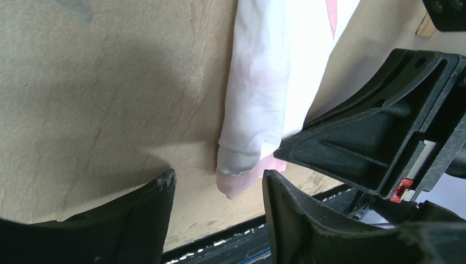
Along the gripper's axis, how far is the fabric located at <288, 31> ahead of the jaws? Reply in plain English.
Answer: 3.6 cm along the approach axis.
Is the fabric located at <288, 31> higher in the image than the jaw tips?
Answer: Yes.
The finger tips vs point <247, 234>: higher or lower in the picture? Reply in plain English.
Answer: The finger tips are higher in the picture.
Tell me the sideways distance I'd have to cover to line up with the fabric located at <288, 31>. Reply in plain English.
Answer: About 3.4 cm to the right.
